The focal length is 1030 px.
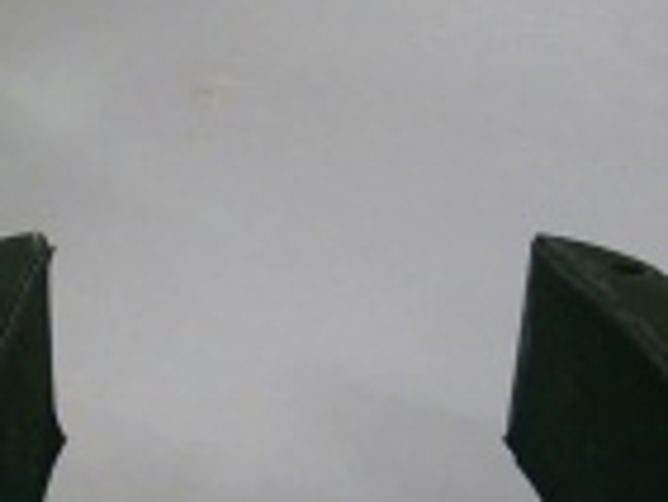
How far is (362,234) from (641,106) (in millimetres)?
69

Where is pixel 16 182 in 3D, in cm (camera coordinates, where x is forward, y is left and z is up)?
(19.2, 6.1, 1.3)

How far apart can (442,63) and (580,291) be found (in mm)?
140

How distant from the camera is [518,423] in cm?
10.7

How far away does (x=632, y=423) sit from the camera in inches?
3.31

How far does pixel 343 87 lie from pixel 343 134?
0.055ft

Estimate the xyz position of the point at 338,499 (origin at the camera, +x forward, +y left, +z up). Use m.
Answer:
(0.143, 0.000, -0.034)

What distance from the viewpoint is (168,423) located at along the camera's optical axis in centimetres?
15.1

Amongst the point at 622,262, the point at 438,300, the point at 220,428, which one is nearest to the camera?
the point at 622,262

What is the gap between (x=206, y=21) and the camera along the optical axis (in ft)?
0.780

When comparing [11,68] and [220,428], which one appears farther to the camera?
[11,68]

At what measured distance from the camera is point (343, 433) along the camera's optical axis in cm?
15.2

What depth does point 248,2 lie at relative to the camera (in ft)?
0.801

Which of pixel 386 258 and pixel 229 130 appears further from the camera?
pixel 229 130

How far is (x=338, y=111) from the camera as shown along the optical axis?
0.696 ft

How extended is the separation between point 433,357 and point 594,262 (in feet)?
0.223

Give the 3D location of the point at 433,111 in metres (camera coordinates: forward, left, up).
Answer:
(0.213, -0.019, 0.028)

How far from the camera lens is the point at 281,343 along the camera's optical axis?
16.4 cm

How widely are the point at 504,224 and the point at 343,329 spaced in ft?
0.128

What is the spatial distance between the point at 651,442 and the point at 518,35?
0.547 ft

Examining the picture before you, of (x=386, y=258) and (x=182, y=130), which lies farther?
(x=182, y=130)

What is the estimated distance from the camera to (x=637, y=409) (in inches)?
3.29

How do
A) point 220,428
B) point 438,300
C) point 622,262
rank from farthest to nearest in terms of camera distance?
point 438,300 → point 220,428 → point 622,262
